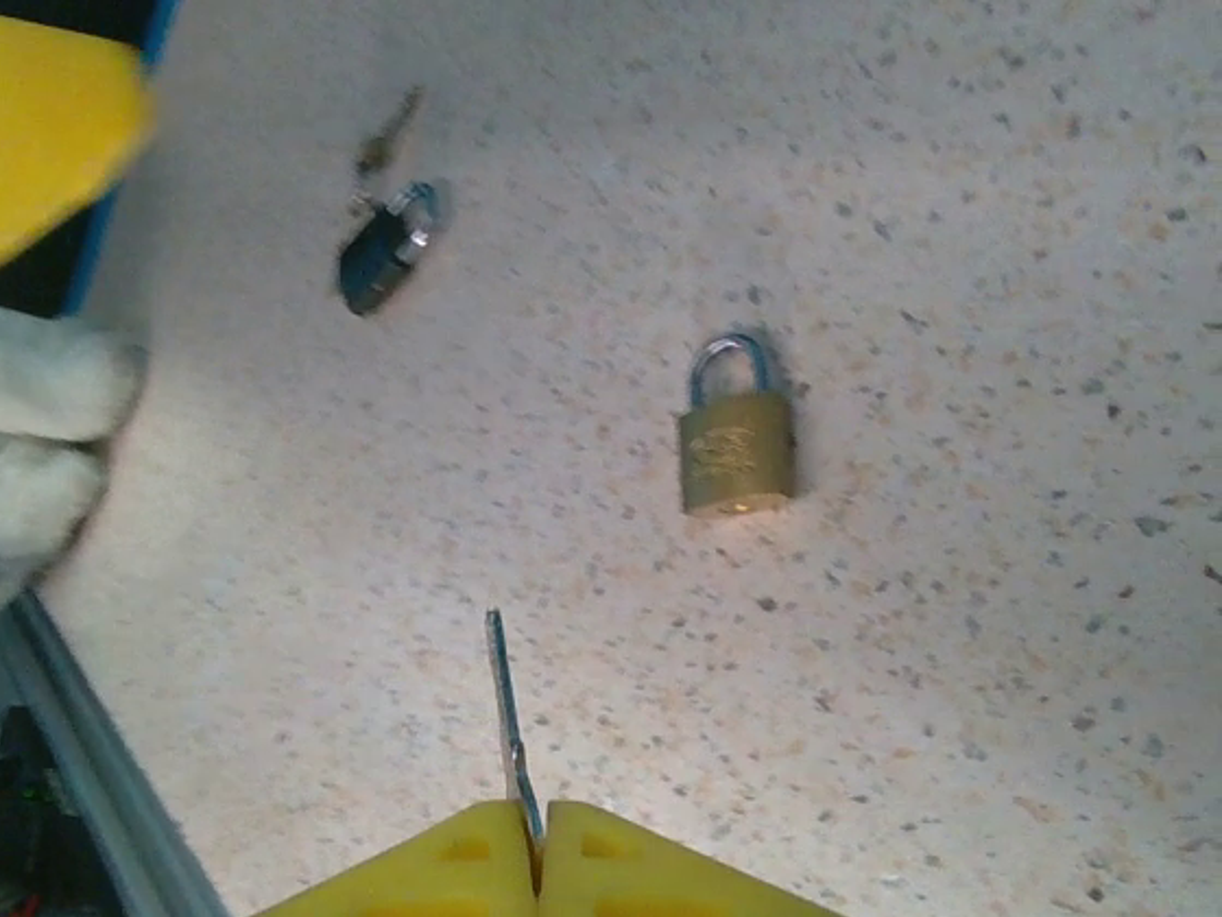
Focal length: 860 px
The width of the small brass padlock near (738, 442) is 2.6 centimeters.
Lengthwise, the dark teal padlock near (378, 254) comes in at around 5.3 centimeters.
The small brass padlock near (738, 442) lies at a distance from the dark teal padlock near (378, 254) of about 17.2 centimeters.
